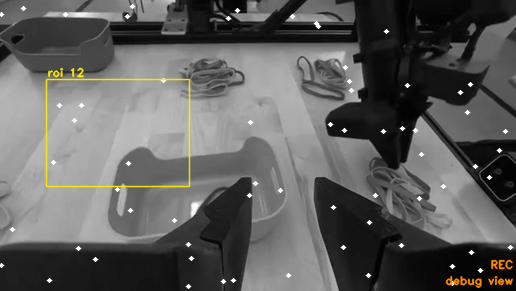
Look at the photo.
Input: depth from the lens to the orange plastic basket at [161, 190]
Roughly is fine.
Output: approx. 29 cm
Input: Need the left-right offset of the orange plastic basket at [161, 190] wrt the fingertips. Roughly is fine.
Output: 12 cm left
